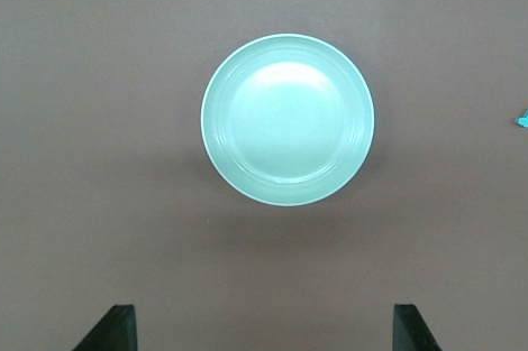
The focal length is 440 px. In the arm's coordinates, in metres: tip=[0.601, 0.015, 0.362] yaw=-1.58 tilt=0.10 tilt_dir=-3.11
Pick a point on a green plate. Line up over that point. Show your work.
Green plate: pixel (288, 116)
Going straight down, the gripper lands at: (283, 146)
Gap right in the image ~ 0.007 m
Gap up in the image ~ 0.036 m
Image right, in the arm's axes = (cos(yaw), sin(yaw)) = (cos(-1.58), sin(-1.58)) = (-0.009, -1.000)
Image up, in the arm's axes = (-sin(yaw), cos(yaw)) = (1.000, -0.009)
Move = gap right * image right + gap up * image up = 0.007 * (-0.009, -1.000) + 0.036 * (1.000, -0.009) = (0.036, -0.007) m
New position = tip + move = (0.601, 0.015) + (0.036, -0.007) = (0.637, 0.008) m
Length of the move = sqrt(0.036**2 + (-0.007)**2) = 0.037 m
Lined up already (within 0.02 m)? 0.037 >= 0.02, so no
